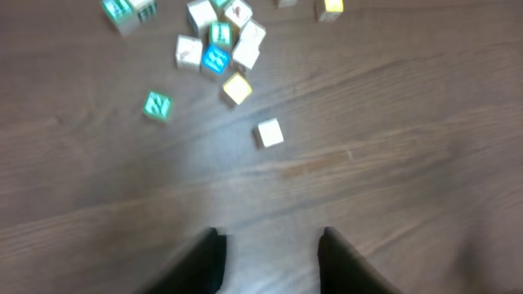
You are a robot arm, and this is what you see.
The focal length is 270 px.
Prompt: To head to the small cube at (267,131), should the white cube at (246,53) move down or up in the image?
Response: down

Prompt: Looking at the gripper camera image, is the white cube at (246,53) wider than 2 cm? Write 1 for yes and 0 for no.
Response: 1

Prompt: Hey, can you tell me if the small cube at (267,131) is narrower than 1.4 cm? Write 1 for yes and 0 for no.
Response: 0

